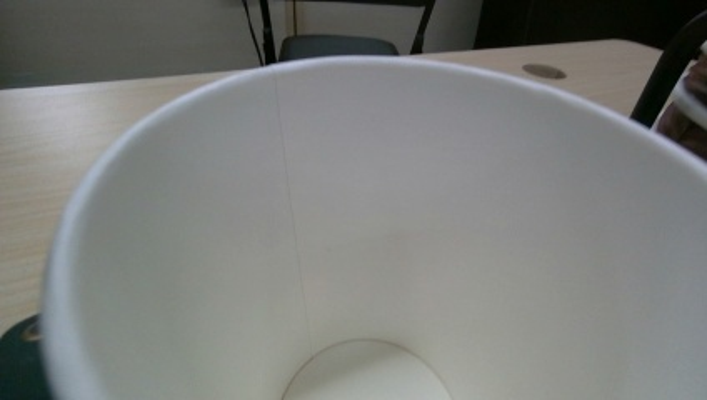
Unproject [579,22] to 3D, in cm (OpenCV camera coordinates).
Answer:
(73.1, -57.7, 116.4)

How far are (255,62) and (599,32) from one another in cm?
117.1

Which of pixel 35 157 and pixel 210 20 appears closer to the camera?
pixel 35 157

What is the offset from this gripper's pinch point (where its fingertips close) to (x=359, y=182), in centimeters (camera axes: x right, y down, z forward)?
(-0.8, -1.3, 0.4)

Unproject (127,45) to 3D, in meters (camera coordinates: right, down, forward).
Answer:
(-0.759, -0.519, 1.204)

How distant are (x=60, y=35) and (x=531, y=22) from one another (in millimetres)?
1577

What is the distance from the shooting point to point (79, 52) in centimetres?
116.7

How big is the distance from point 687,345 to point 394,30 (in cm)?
165.5

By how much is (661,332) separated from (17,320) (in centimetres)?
21.0

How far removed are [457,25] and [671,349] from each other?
1815 mm

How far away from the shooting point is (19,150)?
0.782ft

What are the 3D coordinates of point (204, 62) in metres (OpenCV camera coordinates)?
(-0.548, -0.506, 1.321)

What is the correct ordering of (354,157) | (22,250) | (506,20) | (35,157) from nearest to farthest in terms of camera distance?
(354,157)
(22,250)
(35,157)
(506,20)

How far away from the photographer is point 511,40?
4.366 feet

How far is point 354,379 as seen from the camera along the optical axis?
5.35 inches

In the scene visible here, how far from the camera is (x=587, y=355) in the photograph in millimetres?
79

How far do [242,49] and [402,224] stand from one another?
4.619ft

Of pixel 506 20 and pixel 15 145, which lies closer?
pixel 15 145

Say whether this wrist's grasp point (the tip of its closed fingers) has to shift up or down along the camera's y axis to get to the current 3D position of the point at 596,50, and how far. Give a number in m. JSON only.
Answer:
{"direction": "up", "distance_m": 0.217}

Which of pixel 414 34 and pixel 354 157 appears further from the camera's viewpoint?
pixel 414 34

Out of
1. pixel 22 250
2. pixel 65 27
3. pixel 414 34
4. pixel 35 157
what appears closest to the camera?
pixel 22 250

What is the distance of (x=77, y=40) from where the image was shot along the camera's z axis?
45.19 inches

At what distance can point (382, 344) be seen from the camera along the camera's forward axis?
0.148 metres

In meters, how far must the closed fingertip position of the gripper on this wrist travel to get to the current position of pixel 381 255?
0.021

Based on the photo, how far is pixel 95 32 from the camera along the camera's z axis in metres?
1.150

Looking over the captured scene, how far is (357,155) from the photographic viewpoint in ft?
0.372

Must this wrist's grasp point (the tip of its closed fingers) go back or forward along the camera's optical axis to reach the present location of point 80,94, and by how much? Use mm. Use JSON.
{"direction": "forward", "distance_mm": 194}
